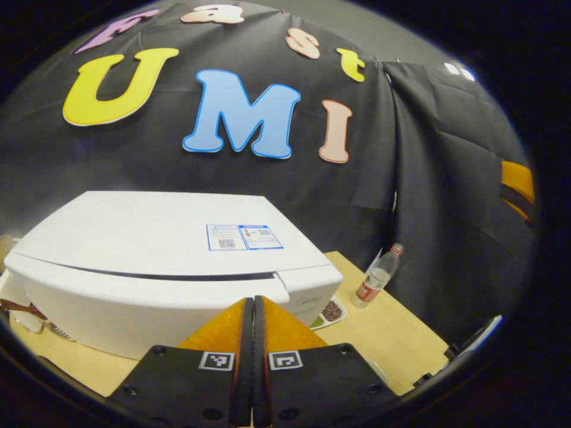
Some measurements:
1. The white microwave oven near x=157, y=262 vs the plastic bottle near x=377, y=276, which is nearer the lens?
the white microwave oven
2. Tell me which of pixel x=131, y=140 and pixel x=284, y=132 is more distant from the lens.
pixel x=284, y=132
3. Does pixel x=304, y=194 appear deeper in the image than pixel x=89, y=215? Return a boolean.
true
